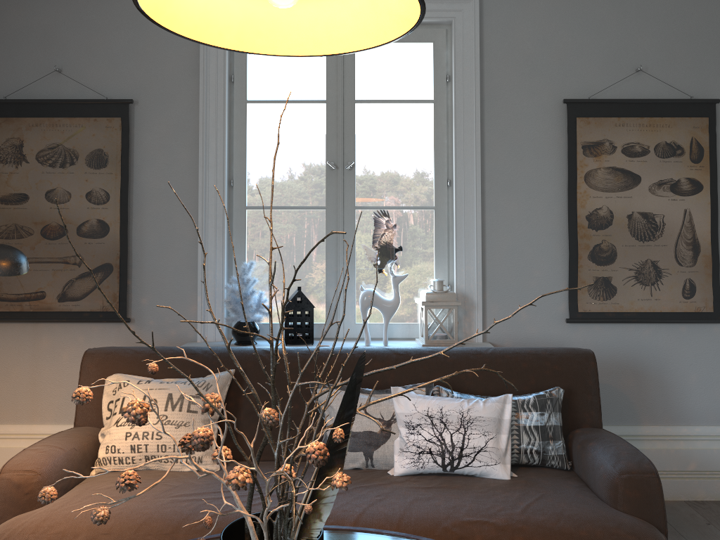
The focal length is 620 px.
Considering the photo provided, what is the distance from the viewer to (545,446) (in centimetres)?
235

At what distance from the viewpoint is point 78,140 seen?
3.16 meters

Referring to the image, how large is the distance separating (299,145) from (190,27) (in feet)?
6.64

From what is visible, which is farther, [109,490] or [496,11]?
[496,11]

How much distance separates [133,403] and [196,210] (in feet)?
7.43

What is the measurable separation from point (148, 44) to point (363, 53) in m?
1.11

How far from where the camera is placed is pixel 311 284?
10.6ft

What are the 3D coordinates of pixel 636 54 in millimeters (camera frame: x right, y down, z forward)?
(1393, -1065, 3140)

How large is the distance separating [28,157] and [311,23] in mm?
2460

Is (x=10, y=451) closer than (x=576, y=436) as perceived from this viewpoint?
No

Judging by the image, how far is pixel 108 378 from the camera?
2532 mm

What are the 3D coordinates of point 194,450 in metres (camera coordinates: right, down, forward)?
(-0.27, 0.30, 1.02)

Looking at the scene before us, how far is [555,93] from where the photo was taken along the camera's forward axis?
3.14m

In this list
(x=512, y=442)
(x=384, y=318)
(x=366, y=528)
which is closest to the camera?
(x=366, y=528)

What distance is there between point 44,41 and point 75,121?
46cm

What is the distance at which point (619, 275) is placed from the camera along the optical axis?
123 inches

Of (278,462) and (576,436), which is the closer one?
(278,462)

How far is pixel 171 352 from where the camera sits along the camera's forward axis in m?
2.64

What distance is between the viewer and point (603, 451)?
2.20m

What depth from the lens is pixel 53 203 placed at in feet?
10.4

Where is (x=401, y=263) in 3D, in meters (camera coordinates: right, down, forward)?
(0.21, -0.01, 3.22)

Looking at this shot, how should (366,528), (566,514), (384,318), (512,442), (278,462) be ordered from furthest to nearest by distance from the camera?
1. (384,318)
2. (512,442)
3. (566,514)
4. (366,528)
5. (278,462)

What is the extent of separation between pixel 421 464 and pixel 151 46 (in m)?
2.44
